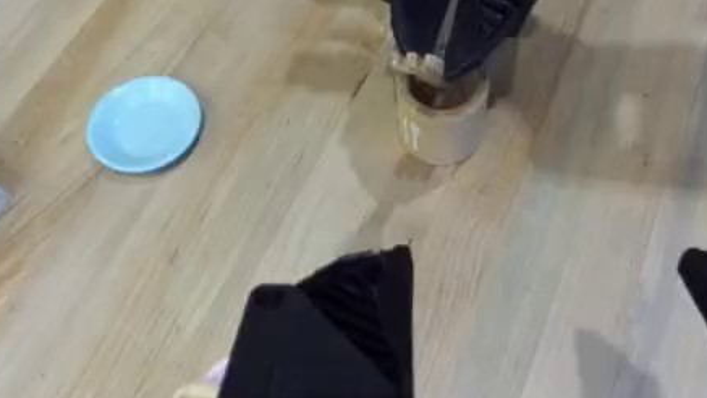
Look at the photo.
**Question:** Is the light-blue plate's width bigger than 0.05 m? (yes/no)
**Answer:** yes

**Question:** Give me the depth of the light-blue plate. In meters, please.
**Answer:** 0.425 m

